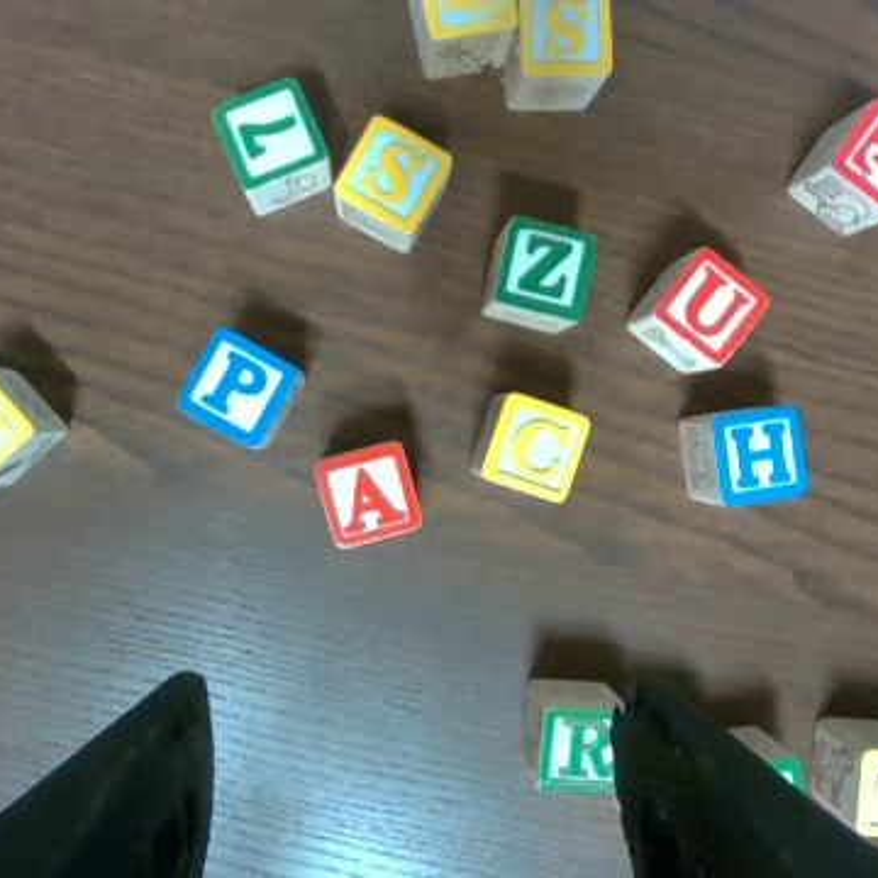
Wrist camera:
lateral gap from the jaws to the blue block at pixel <237, 398> (mm) = left 54
the yellow-bordered cube at pixel <535, 435> approach depth from the fingertips (mm) = 164
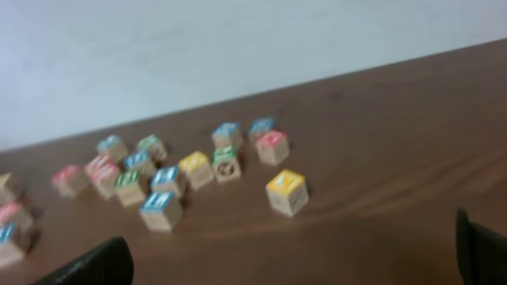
the yellow block at pixel <287, 181> approach depth from the fingertips (mm) = 217
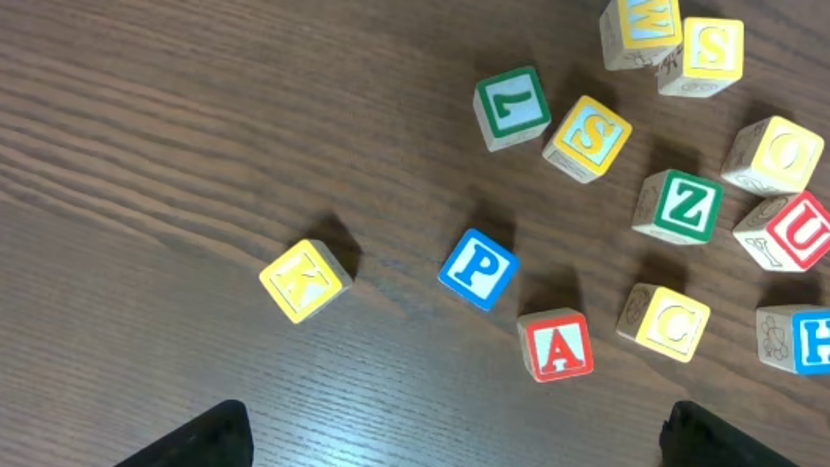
the blue block at pixel <483, 265> approach depth from the fingertips (mm) = 147
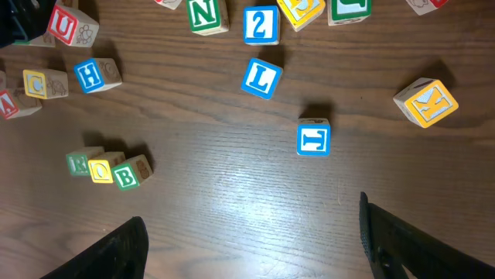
the cube at pixel <313, 127> approach depth from the fingertips (mm) = 144
